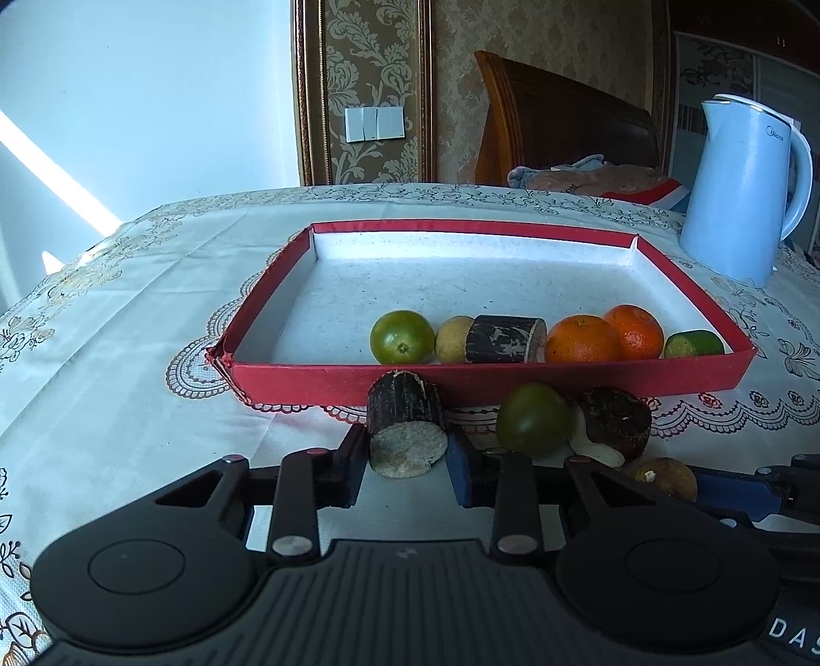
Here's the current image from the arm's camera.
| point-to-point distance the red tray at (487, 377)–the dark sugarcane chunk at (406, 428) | 5.0 cm |
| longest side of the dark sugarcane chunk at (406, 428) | 4.4 cm |
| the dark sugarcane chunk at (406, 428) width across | 2.9 cm |
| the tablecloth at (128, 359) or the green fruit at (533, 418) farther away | The tablecloth |
